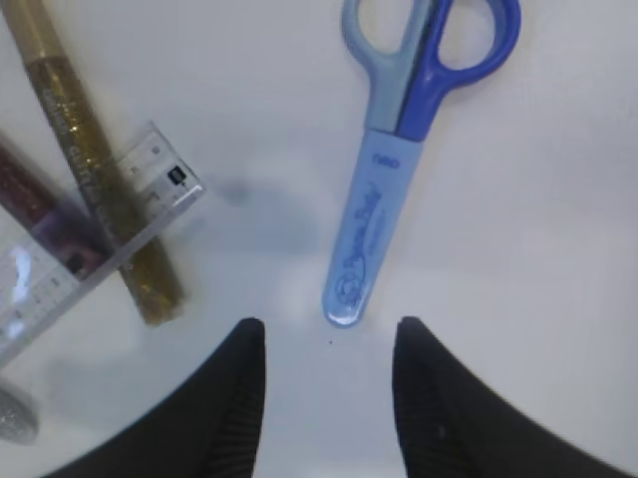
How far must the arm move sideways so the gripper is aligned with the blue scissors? Right 26 millimetres.
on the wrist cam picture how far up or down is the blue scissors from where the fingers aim Up 63 millimetres.
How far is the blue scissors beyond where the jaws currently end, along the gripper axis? About 61 millimetres.
